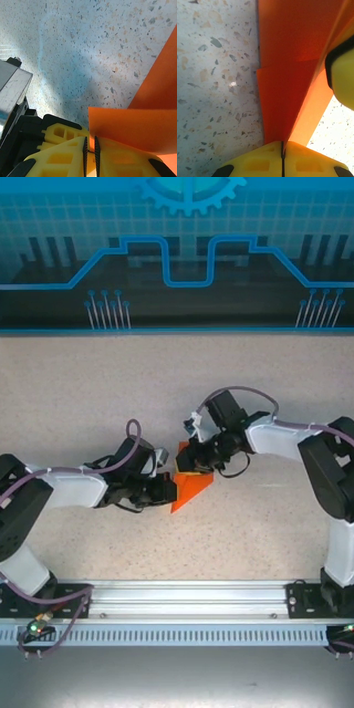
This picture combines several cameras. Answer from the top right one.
> How far apart are the jaw tips and the paper near (281, 98)? (Unit: cm) No need to be exact.
roughly 3 cm
